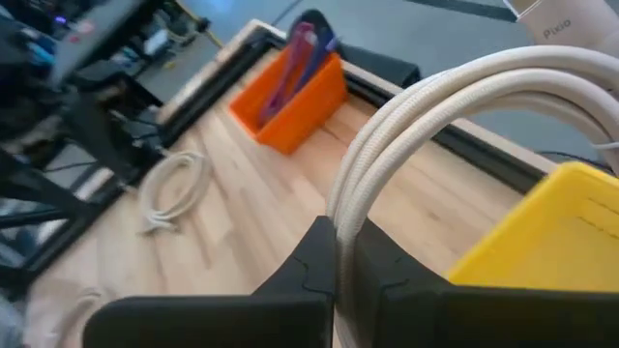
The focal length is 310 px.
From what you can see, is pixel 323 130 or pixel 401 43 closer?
pixel 323 130

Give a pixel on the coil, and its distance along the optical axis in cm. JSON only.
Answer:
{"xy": [344, 215], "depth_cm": 9.2}

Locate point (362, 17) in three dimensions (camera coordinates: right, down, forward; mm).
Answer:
(366, -1047, 2065)

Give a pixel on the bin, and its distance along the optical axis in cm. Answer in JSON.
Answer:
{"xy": [542, 232], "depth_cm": 23.1}

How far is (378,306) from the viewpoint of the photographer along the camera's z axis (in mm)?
66

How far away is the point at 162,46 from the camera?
3.664 meters

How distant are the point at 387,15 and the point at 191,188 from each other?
73.74 inches

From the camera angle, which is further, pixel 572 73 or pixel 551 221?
pixel 551 221

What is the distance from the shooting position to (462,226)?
29.0 cm

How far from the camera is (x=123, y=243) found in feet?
1.852

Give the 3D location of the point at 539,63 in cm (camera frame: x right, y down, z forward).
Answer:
(6.4, -3.1, 8.5)

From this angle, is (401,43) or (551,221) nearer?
(551,221)

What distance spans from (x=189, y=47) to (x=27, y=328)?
11.141ft

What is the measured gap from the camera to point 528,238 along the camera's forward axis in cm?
22.8

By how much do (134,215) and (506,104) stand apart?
2.092ft

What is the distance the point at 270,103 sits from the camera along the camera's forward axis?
46.3 centimetres

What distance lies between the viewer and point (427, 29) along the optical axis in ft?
5.577

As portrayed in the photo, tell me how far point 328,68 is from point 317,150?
0.109 metres

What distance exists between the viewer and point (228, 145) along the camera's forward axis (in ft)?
1.807
